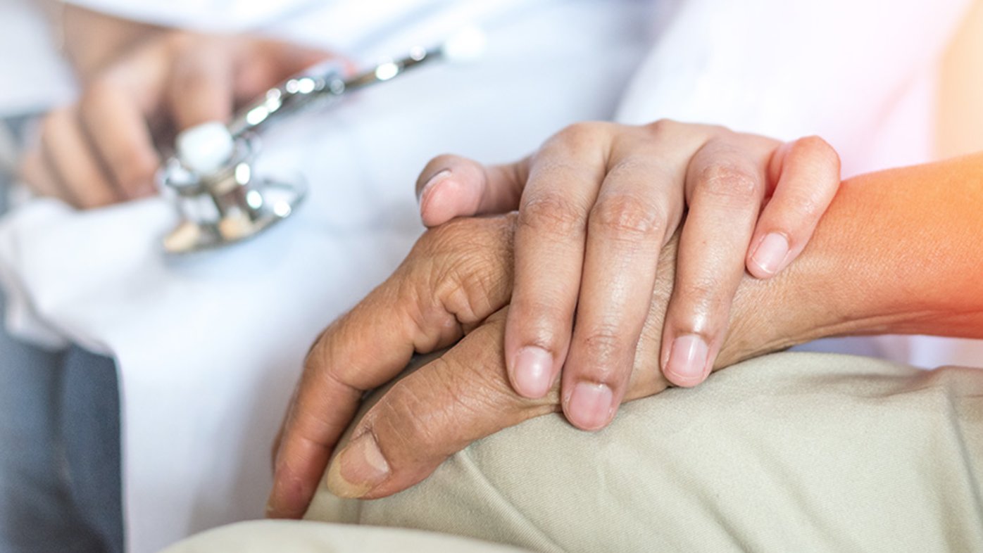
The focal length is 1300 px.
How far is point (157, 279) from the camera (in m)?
0.396
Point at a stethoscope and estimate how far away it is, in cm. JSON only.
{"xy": [237, 145], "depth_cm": 39.4}
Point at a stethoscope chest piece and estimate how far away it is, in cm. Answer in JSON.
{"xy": [225, 200], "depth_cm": 39.2}
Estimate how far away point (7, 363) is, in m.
0.432
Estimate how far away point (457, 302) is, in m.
0.323
